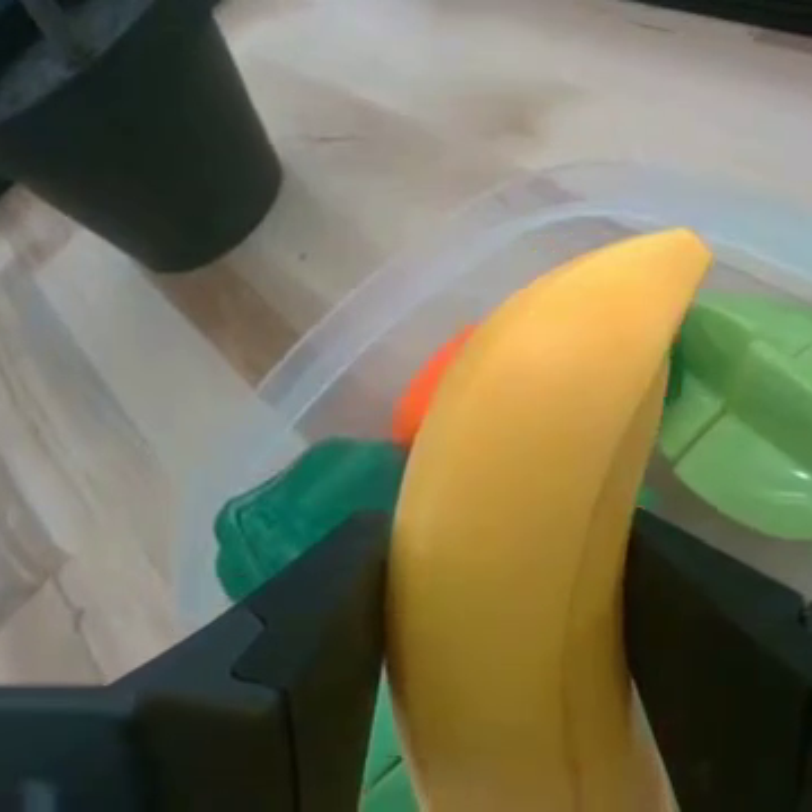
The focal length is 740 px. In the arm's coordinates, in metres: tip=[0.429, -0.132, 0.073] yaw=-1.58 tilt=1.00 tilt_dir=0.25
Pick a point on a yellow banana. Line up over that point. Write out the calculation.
Yellow banana: at (542, 488)
Where the gripper would land: (501, 535)
Gap right in the picture ~ 0.011 m
Gap up in the picture ~ -0.005 m (as if seen from straight overhead; perspective puts the point's pixel above the landing spot)
Picture right, in the arm's axes = (cos(yaw), sin(yaw)) = (cos(-1.58), sin(-1.58)) = (-0.009, -1.000)
Picture up, in the arm's axes = (-sin(yaw), cos(yaw)) = (1.000, -0.009)
Move = gap right * picture right + gap up * picture up = 0.011 * (-0.009, -1.000) + (-0.005) * (1.000, -0.009) = (-0.005, -0.011) m
Target = tip + move = (0.429, -0.132) + (-0.005, -0.011) = (0.424, -0.143) m
Distance to move = sqrt((-0.005)**2 + (-0.011)**2) = 0.012 m
Already lined up (within 0.02 m)? 0.012 < 0.02, so yes
